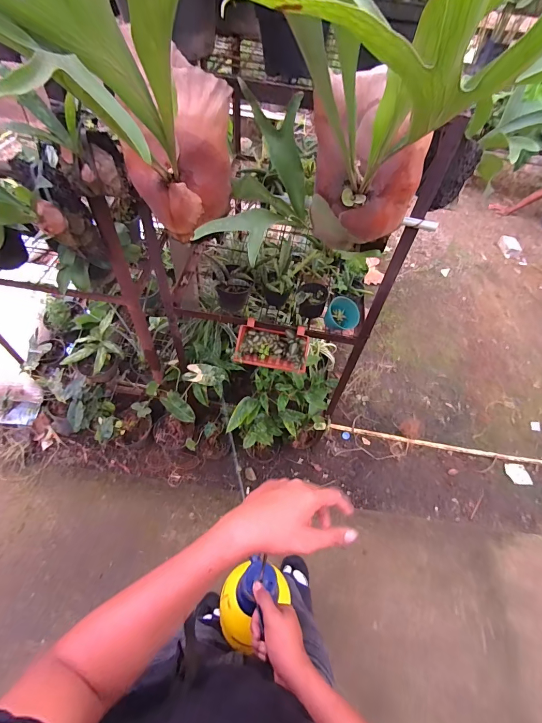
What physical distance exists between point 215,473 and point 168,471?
209 mm

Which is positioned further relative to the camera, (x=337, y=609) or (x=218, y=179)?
(x=337, y=609)

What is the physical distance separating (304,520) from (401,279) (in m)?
2.141

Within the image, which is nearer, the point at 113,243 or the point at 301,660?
the point at 301,660

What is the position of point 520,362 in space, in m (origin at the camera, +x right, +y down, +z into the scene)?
(1.406, 0.004, 1.929)

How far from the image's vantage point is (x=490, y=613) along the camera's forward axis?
128.5cm

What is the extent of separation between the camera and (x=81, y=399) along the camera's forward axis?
1407mm

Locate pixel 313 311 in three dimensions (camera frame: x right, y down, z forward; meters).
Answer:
(0.132, -0.156, 1.058)

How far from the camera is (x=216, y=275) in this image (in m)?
0.988

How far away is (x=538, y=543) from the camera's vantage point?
144.3 centimetres

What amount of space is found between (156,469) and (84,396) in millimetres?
440

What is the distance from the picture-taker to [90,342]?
4.587 ft

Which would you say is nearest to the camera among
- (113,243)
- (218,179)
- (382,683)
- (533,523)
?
(218,179)

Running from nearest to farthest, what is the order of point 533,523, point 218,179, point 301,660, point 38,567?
point 301,660, point 218,179, point 38,567, point 533,523

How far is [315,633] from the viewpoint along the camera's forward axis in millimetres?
700

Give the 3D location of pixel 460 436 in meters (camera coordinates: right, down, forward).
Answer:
(0.940, 0.372, 1.702)

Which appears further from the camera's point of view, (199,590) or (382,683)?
(382,683)

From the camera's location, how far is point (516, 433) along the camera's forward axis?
172.0cm

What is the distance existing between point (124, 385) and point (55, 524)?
61.5 centimetres

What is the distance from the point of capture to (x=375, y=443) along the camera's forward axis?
1.637m

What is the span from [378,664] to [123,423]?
1325mm

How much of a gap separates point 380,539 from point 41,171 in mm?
1590

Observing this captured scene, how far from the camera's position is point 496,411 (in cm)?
177.1
